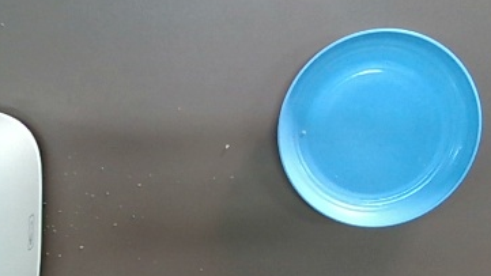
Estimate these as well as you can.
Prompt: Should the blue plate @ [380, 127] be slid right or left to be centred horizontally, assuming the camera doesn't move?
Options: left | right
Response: left

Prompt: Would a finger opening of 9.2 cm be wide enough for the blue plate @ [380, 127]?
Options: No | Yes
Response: No

